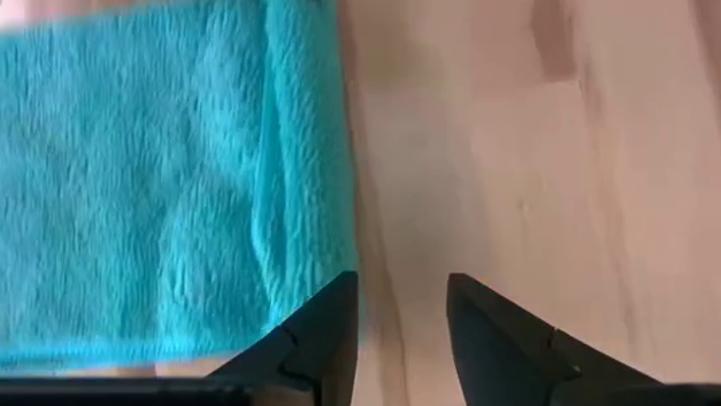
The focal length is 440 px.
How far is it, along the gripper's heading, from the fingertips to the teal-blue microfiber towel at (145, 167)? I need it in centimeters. 7.3 cm in the pointing direction.
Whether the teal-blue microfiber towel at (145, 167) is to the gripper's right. no
